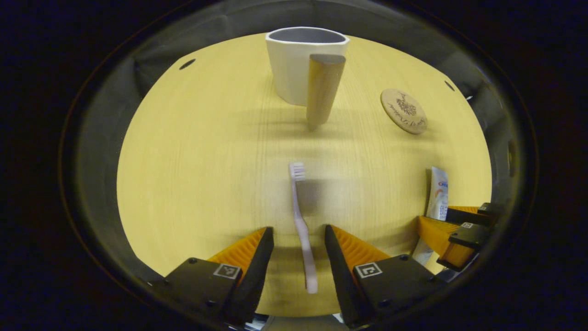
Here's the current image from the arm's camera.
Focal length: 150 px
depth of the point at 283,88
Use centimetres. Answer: approximately 16.1 centimetres
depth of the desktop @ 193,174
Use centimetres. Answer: approximately 16.2 centimetres
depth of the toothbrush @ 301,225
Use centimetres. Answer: approximately 14.4 centimetres
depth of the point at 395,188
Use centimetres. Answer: approximately 15.5 centimetres
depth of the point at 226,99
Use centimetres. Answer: approximately 19.0 centimetres
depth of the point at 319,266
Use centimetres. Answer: approximately 13.5 centimetres
